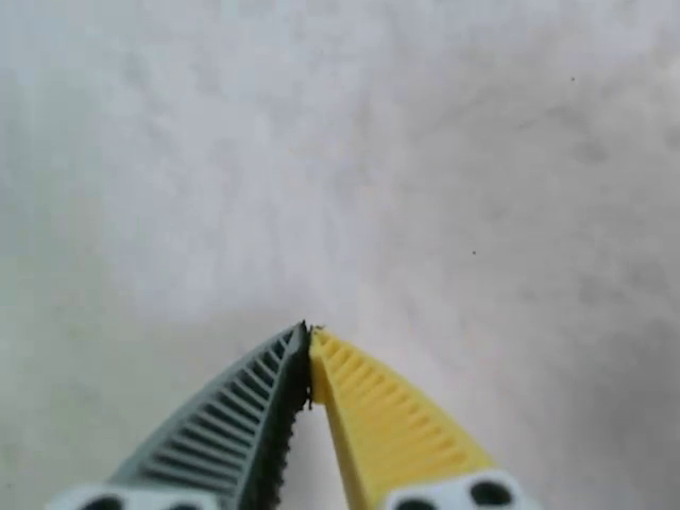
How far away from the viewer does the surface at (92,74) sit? Roughly 160 mm.
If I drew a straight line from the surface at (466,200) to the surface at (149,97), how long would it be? Roughly 107 mm.
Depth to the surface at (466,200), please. Roughly 145 mm.
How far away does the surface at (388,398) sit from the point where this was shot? Roughly 99 mm.
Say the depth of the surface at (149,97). Roughly 157 mm.
